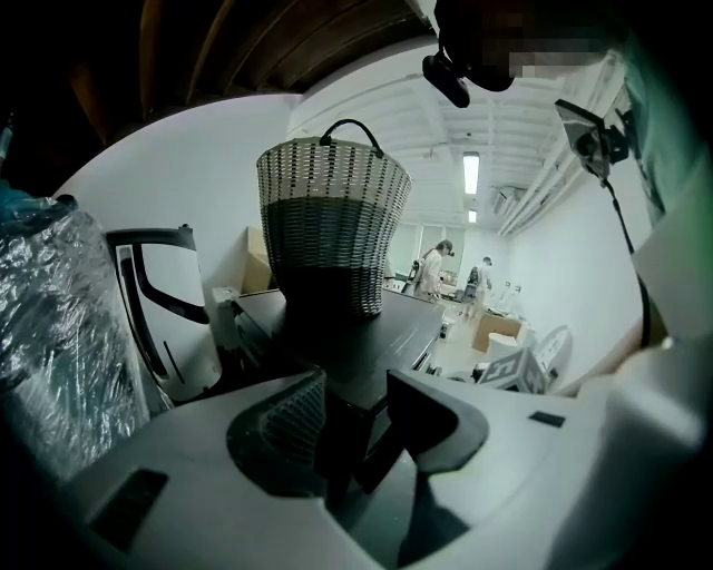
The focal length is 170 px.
### Depth to the spot at (220, 342), please. Reply in plain English.
0.92 metres or so.

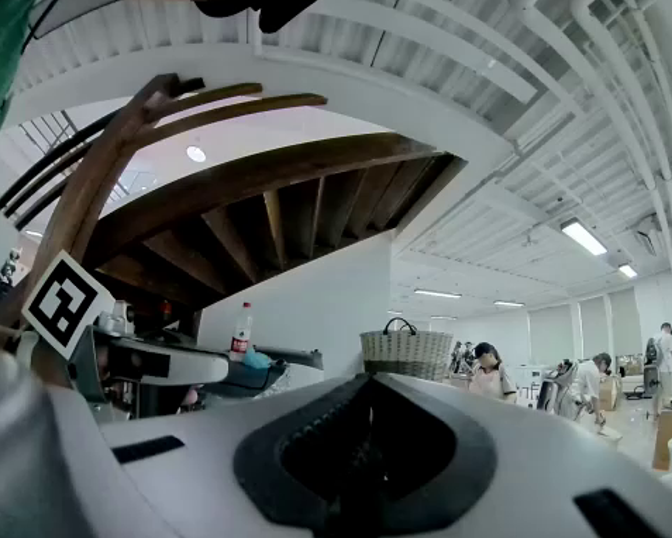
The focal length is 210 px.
### Depth to the spot at (274, 169), please. Reply in plain English.
0.91 metres or so.

